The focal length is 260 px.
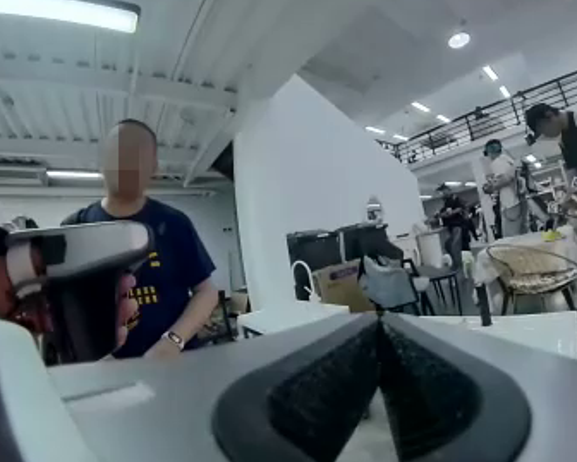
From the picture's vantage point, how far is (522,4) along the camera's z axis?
2778 millimetres

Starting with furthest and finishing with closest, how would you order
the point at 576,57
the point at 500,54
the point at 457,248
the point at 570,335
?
the point at 500,54, the point at 576,57, the point at 457,248, the point at 570,335

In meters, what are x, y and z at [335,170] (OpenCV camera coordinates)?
(0.661, -0.873, 3.681)

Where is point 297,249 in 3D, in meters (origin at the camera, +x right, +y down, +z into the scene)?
(0.086, 0.183, 2.568)

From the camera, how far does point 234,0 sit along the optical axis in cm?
142.8

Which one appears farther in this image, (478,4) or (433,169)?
(433,169)

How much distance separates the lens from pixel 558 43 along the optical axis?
267.7 cm

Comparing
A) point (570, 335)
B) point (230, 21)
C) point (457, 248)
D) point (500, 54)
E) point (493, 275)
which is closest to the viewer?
point (570, 335)

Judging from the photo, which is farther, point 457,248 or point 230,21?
point 457,248

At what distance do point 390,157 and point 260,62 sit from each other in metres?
3.501

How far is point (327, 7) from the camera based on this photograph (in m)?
1.299

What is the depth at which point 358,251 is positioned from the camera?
3.019 metres

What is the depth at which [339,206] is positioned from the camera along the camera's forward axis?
3.592 m

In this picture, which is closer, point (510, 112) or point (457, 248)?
point (457, 248)

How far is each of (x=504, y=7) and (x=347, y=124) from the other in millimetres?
4993

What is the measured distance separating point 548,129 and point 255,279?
2.417 m

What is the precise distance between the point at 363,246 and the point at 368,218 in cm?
108.9

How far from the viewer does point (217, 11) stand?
1517 mm

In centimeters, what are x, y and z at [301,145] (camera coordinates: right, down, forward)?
(13.4, -113.8, 338.7)

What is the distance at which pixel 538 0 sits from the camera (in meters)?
2.498

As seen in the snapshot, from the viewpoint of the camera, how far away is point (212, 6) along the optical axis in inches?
57.71

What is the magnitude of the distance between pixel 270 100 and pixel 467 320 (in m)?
2.394

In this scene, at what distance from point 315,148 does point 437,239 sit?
106.98 inches
